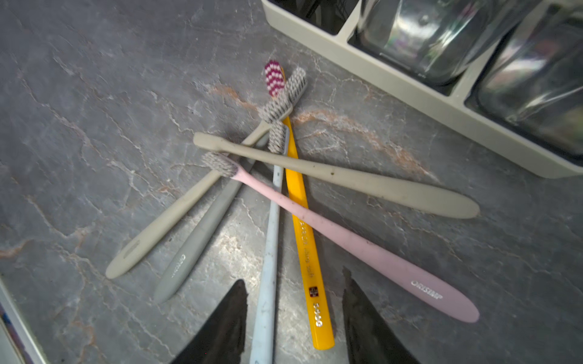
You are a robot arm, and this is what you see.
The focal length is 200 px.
From the jaws, how far left or right is the toothbrush at (420, 282)?
1) right 74 mm
2) left 74 mm
-> 1)
Compute the distance along the gripper's forward axis from the finger tips to the toothbrush at (420, 282). Report lengths in mm.
-> 20 mm
